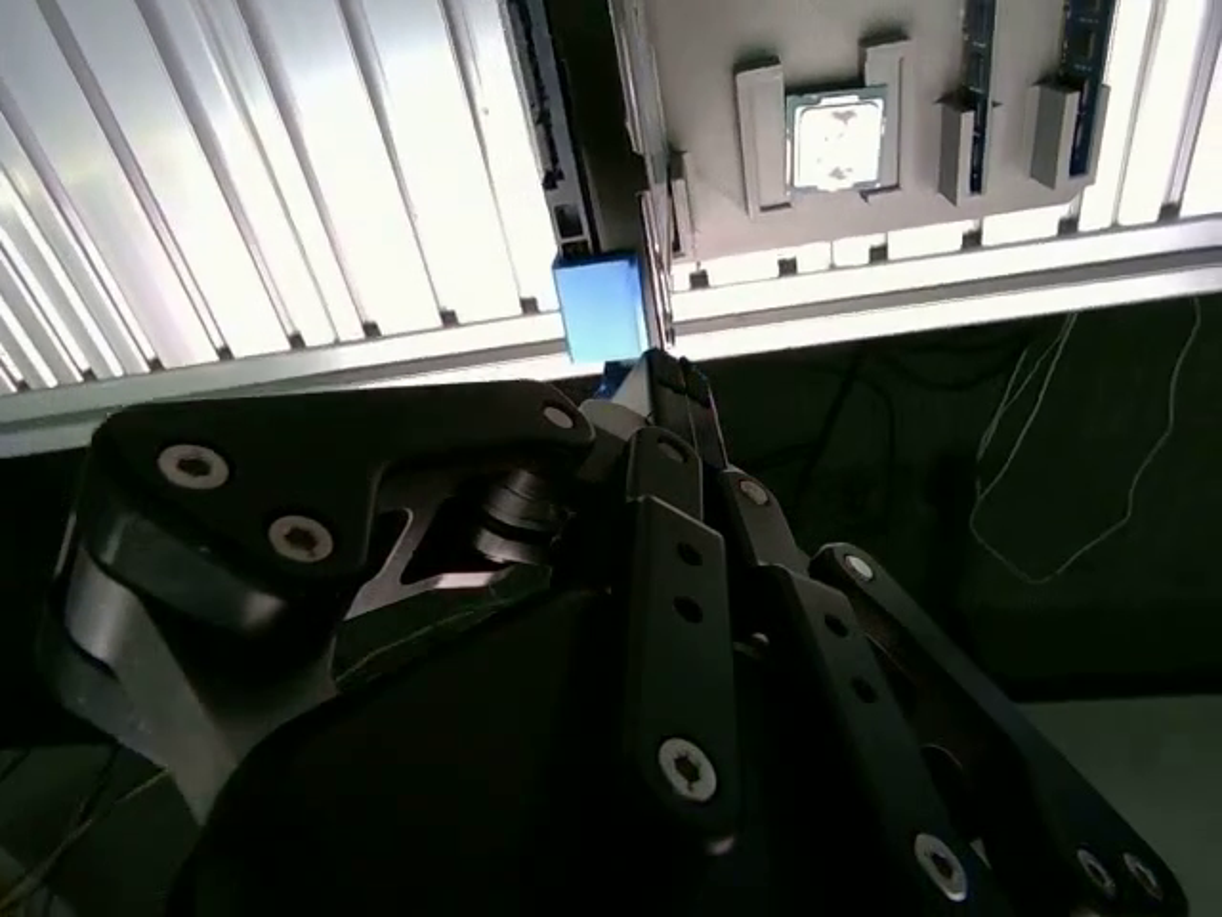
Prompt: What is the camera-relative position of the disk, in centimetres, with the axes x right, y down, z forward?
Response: [-0.2, -3.6, 18.5]

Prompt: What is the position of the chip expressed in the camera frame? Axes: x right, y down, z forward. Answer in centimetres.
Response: [8.8, -12.0, 29.0]

